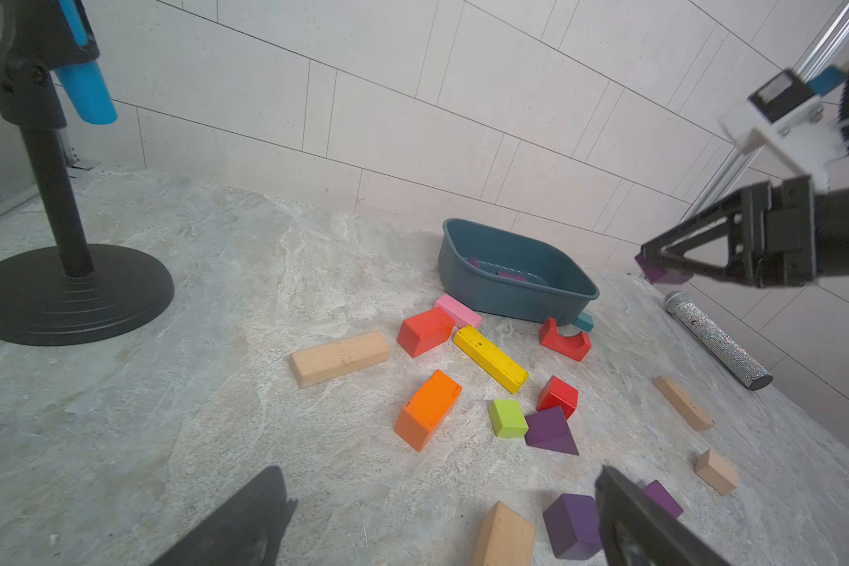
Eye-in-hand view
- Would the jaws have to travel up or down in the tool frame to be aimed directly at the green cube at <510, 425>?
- Down
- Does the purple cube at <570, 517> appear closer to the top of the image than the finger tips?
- No
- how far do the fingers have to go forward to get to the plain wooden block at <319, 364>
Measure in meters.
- 0.168 m
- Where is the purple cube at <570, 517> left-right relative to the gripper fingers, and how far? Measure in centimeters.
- 9.6 cm right
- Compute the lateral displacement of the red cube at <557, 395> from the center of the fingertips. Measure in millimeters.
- 125 mm right
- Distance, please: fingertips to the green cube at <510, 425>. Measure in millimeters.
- 235 mm
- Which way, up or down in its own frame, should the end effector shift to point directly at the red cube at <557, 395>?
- Down
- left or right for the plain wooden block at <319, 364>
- Left
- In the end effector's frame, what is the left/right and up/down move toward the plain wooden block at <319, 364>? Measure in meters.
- 0.113 m left, then 0.099 m down
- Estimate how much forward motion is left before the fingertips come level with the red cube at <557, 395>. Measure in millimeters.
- 201 mm
